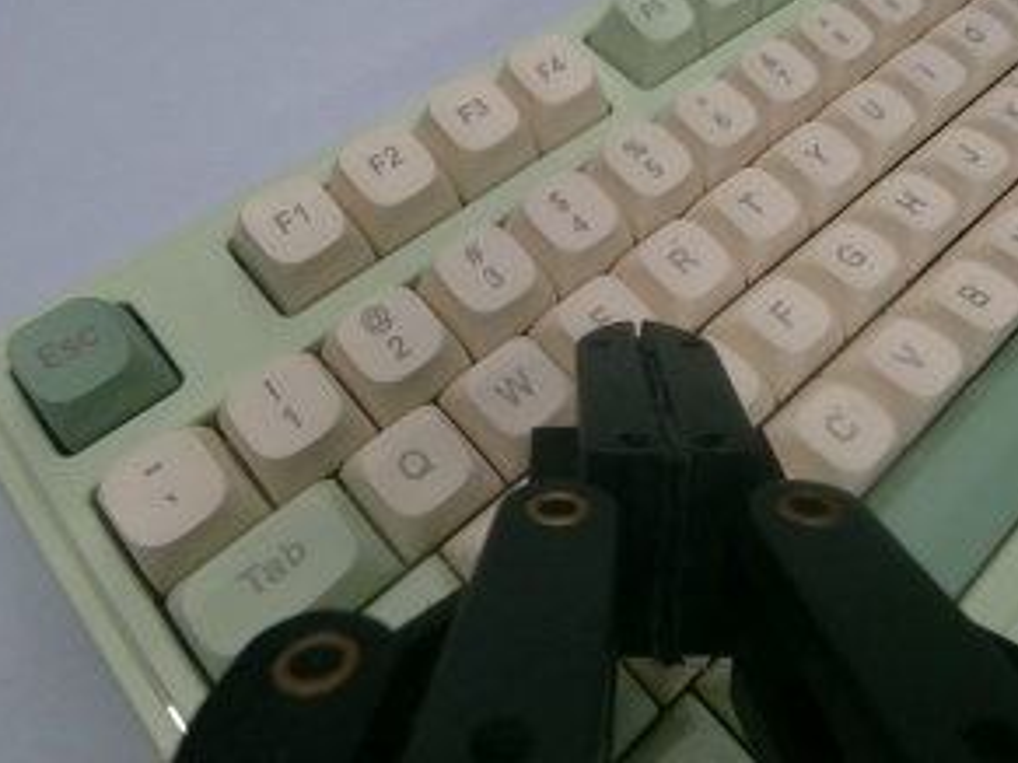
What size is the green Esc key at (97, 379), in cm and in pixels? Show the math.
Real span: about 1.9 cm
Opposite edges: (53, 311), (124, 419)
Span in the image = sqrt((124 - 53)^2 + (419 - 311)^2) = 129 px
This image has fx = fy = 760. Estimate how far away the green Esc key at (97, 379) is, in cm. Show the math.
Depth = focal length * real span / span in the image = 760 * 1.9 / 129 = 11.2 cm
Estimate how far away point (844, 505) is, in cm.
7.0
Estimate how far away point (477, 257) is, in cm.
12.6
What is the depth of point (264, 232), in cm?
12.3
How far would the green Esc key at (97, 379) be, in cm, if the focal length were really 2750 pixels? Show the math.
Depth = focal length * real span / span in the image = 2750 * 1.9 / 129 = 40.5 cm
